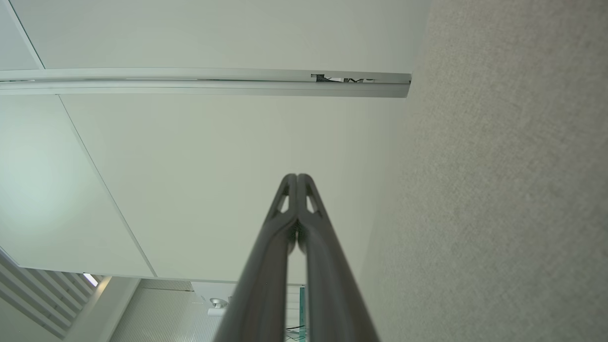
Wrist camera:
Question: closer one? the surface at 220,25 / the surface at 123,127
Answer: the surface at 220,25

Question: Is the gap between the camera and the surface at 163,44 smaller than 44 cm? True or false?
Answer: false

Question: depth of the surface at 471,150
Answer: 21.0 cm

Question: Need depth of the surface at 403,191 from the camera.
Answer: 35.9 cm

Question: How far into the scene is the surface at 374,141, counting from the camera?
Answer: 75.1 cm

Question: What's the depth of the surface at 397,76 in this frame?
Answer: 64.6 cm

